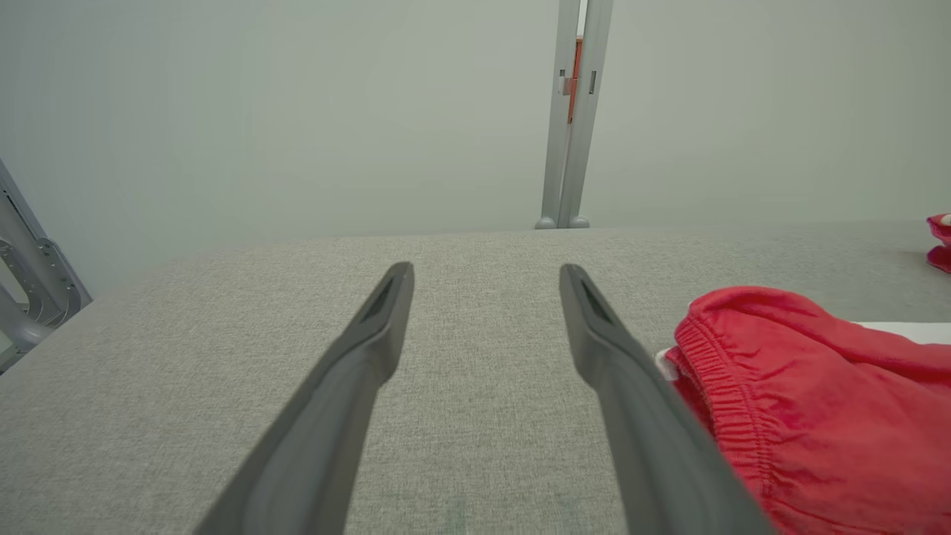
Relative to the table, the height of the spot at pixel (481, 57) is 0.144 meters.
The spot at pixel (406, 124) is 0.050 meters above the table.
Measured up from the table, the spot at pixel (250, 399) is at 0.000 meters.
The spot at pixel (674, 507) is 0.116 meters above the table.
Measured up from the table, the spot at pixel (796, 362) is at 0.039 meters.
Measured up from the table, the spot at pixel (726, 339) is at 0.040 meters.
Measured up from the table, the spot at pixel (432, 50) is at 0.157 meters.
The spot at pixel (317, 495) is 0.118 meters above the table.
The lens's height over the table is 0.176 meters.
